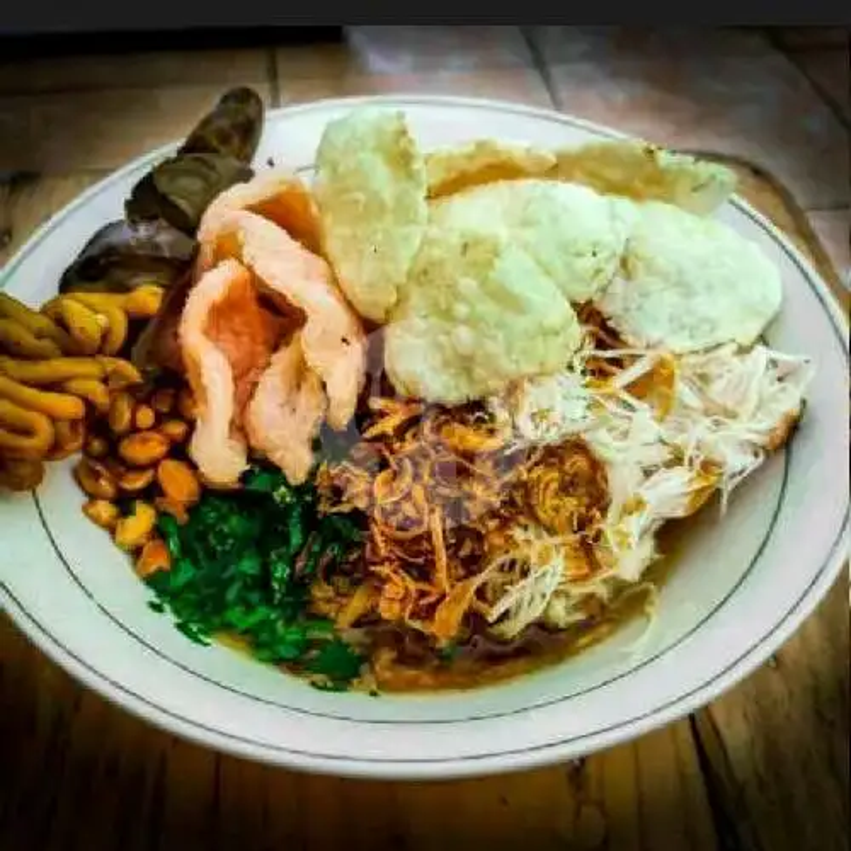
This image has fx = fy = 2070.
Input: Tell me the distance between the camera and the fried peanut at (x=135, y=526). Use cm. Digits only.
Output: 53.9
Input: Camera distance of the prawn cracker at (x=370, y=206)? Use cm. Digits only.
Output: 53.5
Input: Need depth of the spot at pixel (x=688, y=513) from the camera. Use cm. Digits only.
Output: 55.6
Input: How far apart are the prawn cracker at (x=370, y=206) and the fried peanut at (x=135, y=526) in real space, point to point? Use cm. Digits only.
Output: 10.3
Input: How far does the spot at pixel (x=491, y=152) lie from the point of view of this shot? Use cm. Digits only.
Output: 56.7
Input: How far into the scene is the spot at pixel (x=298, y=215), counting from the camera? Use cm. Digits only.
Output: 55.4
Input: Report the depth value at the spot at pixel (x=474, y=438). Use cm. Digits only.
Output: 53.5
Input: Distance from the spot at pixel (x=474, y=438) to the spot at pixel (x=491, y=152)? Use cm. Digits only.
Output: 8.5
